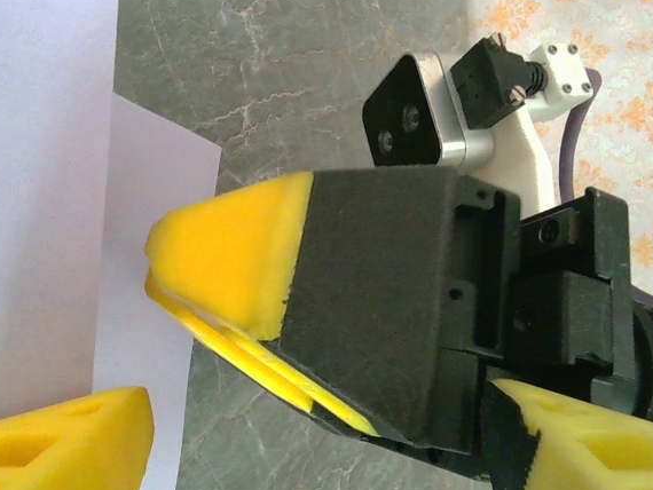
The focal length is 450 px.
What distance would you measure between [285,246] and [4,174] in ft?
0.299

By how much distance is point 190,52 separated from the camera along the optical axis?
0.174 m

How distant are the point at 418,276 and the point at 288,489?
0.173 meters

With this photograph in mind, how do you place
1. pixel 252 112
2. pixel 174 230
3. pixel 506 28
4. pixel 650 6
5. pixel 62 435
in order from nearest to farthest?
pixel 62 435 < pixel 174 230 < pixel 252 112 < pixel 650 6 < pixel 506 28

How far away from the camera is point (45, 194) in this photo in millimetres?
128

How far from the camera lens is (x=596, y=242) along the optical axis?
0.319ft

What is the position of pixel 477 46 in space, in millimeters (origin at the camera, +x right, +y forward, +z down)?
(48, 145, -64)

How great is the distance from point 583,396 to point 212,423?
137 mm

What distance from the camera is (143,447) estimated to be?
0.090 metres

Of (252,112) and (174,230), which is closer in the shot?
(174,230)

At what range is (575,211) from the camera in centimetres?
10.3

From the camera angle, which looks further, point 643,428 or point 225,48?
point 225,48

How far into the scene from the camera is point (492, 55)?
143 mm

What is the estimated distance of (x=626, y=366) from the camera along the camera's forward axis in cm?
9.2

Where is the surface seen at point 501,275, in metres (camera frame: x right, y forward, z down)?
(0.039, 0.103, 0.007)

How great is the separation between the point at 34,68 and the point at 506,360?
149 millimetres

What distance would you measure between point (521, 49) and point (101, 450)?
0.592 metres

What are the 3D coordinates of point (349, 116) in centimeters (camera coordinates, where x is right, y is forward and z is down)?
(1.4, 27.5, -7.9)

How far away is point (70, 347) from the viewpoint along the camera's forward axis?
0.133 metres

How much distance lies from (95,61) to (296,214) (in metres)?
0.105

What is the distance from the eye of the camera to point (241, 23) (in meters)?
0.199

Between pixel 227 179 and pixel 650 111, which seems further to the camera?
pixel 650 111

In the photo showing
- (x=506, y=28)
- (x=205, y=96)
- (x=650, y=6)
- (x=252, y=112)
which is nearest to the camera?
(x=205, y=96)
